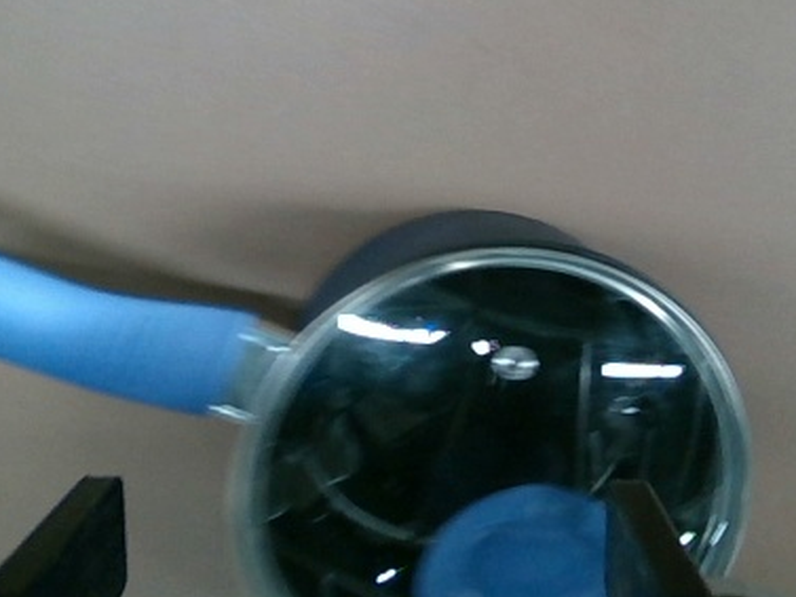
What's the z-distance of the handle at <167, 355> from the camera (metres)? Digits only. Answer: 0.256
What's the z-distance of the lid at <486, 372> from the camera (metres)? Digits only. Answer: 0.260
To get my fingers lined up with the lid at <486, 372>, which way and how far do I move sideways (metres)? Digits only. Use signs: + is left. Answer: -0.031
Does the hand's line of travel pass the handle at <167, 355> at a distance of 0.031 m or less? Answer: Nope.
